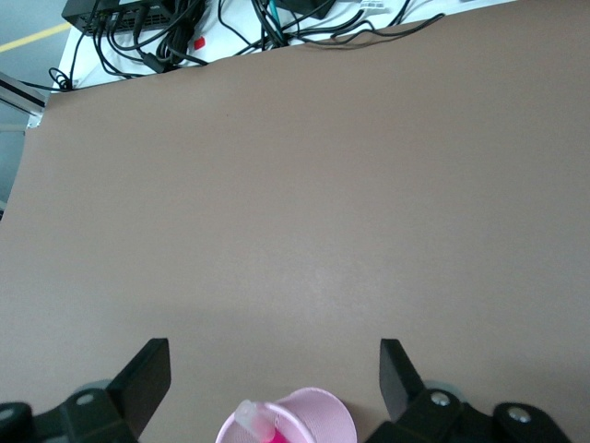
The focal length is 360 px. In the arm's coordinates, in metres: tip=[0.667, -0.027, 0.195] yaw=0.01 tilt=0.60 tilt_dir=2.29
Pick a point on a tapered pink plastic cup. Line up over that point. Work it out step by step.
Tapered pink plastic cup: at (313, 417)
Spot straight below the gripper: (374, 357)
Offset right in the picture ≈ -0.034 m
Offset up in the picture ≈ -0.042 m
Picture right, in the arm's axes = (cos(yaw), sin(yaw)) = (cos(0.01), sin(0.01)) = (1.000, 0.010)
Picture up, in the arm's axes = (-sin(yaw), cos(yaw)) = (-0.010, 1.000)
Move = offset right × picture right + offset up × picture up = -0.034 × (1.000, 0.010) + (-0.042) × (-0.010, 1.000) = (-0.034, -0.042) m
New position = tip + move = (0.667, -0.027) + (-0.034, -0.042) = (0.633, -0.069) m
Length of the move = √((-0.034)² + (-0.042)²) = 0.054 m
Lined up already (within 0.02 m)? 0.054 ≥ 0.02, so no
